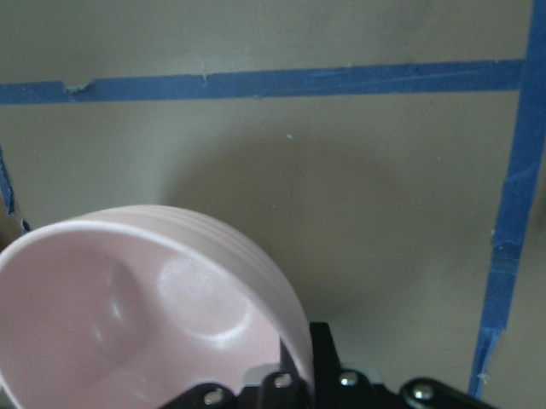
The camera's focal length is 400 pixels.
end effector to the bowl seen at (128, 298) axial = 2.4 cm.
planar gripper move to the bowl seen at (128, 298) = 8.0 cm to the left, 1.2 cm up.
